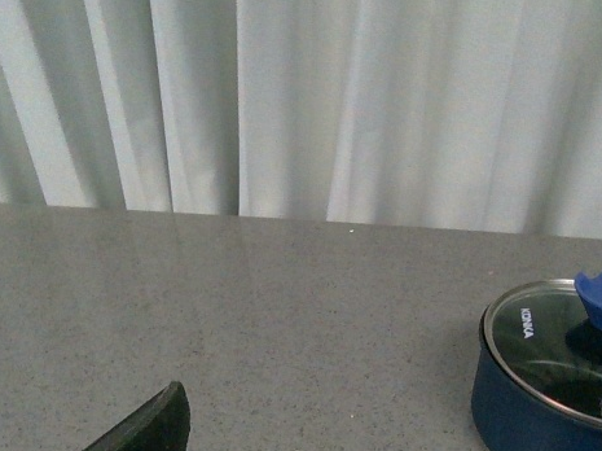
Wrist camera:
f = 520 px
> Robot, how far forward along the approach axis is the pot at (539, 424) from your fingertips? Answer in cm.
17.1 cm from the fingertips.
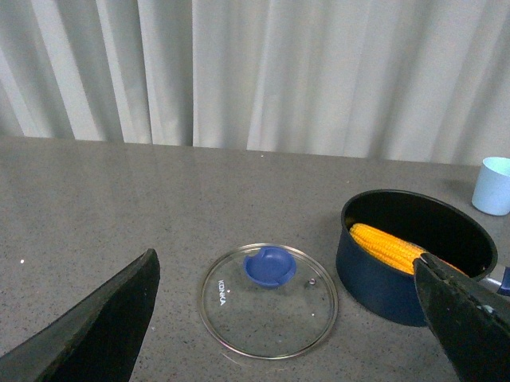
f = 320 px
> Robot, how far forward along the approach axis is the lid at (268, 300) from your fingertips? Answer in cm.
19.0 cm from the fingertips.
